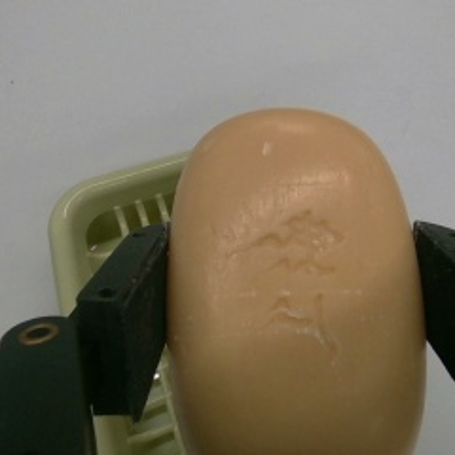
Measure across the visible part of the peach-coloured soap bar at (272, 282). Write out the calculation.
True size: about 5.2 cm
Opposite edges: (169, 282), (418, 282)
Size in pixels = 418 - 169 = 249 px
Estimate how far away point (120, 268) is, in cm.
7.8
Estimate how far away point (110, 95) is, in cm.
22.0
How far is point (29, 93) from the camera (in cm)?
22.0
